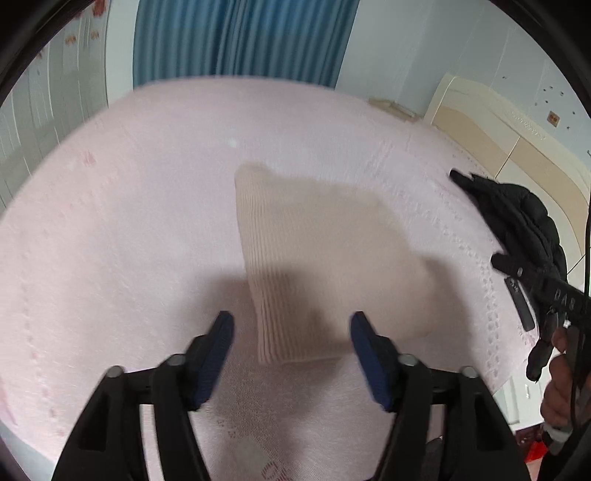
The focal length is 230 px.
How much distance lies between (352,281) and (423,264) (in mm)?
144

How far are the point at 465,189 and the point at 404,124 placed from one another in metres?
0.669

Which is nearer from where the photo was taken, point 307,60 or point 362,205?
point 362,205

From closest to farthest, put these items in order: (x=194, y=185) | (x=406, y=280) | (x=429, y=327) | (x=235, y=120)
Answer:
(x=429, y=327) < (x=406, y=280) < (x=194, y=185) < (x=235, y=120)

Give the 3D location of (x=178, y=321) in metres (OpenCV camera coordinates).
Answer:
(-0.107, 0.062, 0.189)

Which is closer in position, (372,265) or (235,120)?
(372,265)

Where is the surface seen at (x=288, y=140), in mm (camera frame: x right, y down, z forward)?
(-8, -266, 479)

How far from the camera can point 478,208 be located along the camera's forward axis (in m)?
0.547

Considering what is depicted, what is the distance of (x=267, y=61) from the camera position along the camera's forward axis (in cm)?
140.2

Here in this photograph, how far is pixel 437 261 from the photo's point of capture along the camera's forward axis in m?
0.323

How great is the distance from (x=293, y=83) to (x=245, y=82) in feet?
1.207

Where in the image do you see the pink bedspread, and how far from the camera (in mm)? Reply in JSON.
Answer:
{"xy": [129, 222], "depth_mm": 254}

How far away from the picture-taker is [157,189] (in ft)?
0.995

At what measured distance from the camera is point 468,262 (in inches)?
13.59

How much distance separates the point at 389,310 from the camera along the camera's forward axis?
0.237m

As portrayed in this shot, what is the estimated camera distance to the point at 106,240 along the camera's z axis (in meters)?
0.228

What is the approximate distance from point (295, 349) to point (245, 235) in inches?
5.66

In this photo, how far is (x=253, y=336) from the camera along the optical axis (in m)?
0.195
